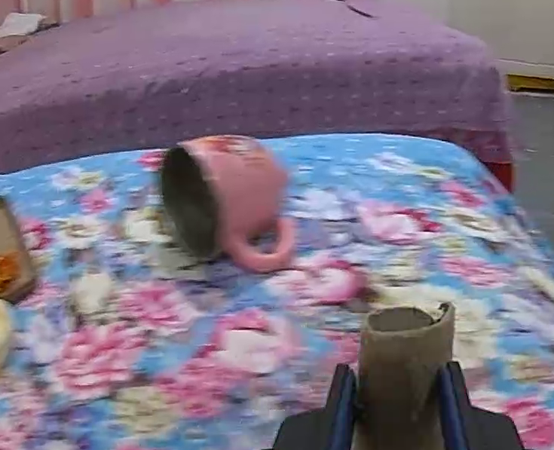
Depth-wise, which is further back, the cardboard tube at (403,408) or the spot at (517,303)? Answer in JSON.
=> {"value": "spot at (517,303)"}
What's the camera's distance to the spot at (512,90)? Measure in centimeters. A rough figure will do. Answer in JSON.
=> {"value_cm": 233}
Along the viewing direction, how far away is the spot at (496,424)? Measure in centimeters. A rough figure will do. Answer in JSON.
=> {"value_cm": 8}
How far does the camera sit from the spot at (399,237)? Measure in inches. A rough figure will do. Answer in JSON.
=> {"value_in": 12}
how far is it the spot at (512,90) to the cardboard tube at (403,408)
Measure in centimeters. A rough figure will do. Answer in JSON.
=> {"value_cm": 269}
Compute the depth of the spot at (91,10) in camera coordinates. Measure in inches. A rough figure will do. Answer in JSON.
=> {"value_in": 102}
